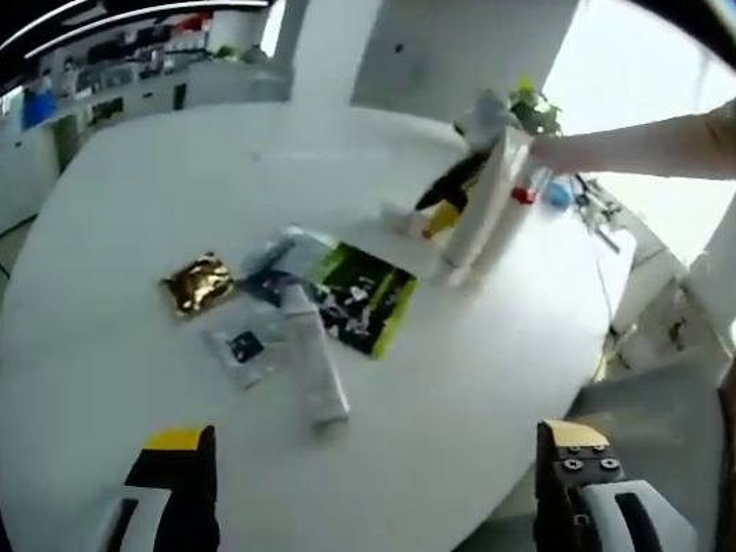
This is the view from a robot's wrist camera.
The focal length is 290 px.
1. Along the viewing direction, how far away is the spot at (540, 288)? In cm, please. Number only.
38.0
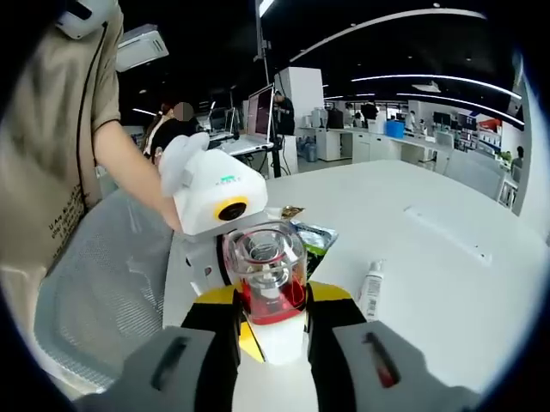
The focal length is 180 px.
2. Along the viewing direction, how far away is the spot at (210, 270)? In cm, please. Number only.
14.3
